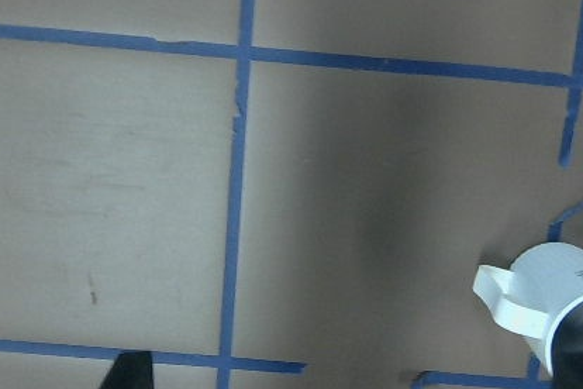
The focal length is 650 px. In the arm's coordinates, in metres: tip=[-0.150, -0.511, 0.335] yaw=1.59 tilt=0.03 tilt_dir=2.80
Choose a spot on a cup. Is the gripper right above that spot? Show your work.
Cup: at (561, 299)
Going straight down, the gripper lands at: (312, 170)
Gap right in the image ~ 0.164 m
Gap up in the image ~ -0.082 m
Image right, in the arm's axes = (cos(yaw), sin(yaw)) = (cos(1.59), sin(1.59)) = (-0.019, 1.000)
Image up, in the arm's axes = (-sin(yaw), cos(yaw)) = (-1.000, -0.019)
Move = gap right * image right + gap up * image up = 0.164 * (-0.019, 1.000) + (-0.082) * (-1.000, -0.019) = (0.079, 0.166) m
Target = tip + move = (-0.150, -0.511) + (0.079, 0.166) = (-0.071, -0.345) m
Length of the move = sqrt(0.079**2 + 0.166**2) = 0.184 m
Lined up (within 0.02 m)? 0.184 >= 0.02, so no
